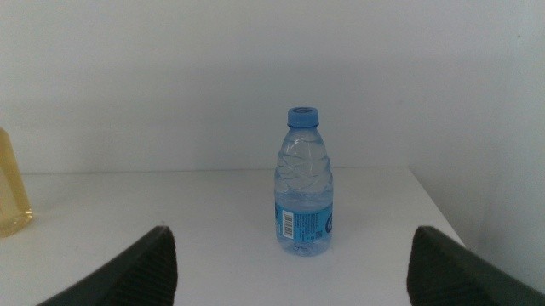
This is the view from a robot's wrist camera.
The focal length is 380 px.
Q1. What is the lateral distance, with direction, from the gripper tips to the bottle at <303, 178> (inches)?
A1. Right by 1.0 inches

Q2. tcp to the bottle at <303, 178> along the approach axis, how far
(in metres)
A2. 0.262 metres

